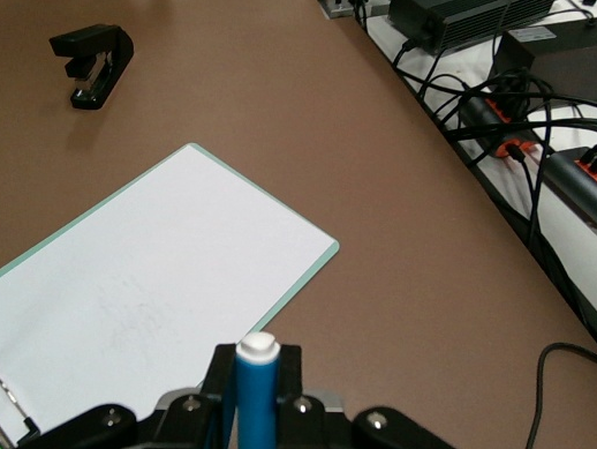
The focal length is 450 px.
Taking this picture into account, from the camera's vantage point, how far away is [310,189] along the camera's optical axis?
47.9cm

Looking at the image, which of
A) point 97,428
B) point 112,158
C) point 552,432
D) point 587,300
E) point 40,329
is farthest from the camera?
point 112,158

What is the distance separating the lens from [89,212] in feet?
1.48

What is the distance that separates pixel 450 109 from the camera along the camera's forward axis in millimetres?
574

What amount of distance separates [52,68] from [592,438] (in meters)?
0.72

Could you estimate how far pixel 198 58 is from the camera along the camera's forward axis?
62.7cm

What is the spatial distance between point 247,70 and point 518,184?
1.229 ft

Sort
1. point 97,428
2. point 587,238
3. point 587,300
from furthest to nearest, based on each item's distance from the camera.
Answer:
1. point 587,238
2. point 587,300
3. point 97,428

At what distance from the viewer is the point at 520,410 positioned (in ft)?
1.14

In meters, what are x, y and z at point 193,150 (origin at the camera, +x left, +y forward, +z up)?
(0.122, 0.510, 0.085)

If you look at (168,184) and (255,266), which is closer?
(255,266)

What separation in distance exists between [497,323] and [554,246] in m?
0.12

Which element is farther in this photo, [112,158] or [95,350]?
[112,158]

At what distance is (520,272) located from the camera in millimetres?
423

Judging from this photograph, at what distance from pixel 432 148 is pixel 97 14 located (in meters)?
0.57

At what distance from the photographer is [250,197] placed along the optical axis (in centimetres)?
46.8

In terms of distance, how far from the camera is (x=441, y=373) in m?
0.36

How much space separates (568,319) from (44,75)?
68.1 centimetres

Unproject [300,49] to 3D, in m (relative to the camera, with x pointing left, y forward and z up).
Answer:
(-0.002, 0.646, 0.257)

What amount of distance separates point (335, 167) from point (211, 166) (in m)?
0.14

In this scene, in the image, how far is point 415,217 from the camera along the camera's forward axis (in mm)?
460

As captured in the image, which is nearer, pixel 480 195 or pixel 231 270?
pixel 231 270

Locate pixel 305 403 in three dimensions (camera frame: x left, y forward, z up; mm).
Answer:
(-2, 120, -47)
